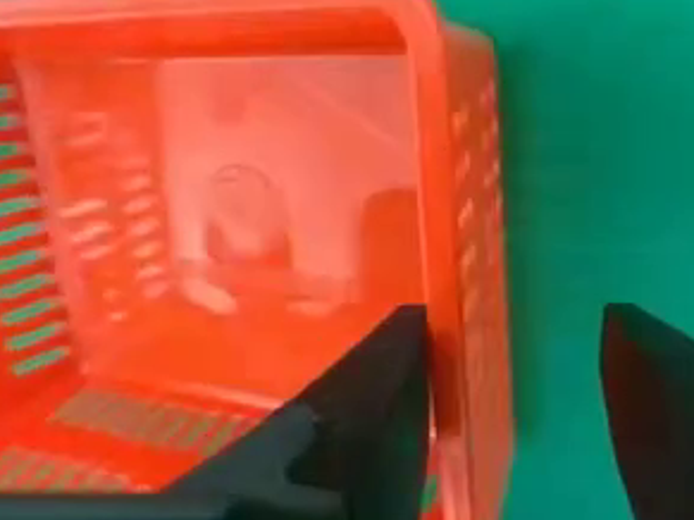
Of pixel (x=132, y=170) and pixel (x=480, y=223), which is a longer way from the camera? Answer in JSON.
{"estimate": "pixel (x=132, y=170)"}
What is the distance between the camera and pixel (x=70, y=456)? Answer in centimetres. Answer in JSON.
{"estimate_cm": 18.5}
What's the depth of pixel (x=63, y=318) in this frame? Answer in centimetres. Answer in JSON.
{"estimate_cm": 20.6}
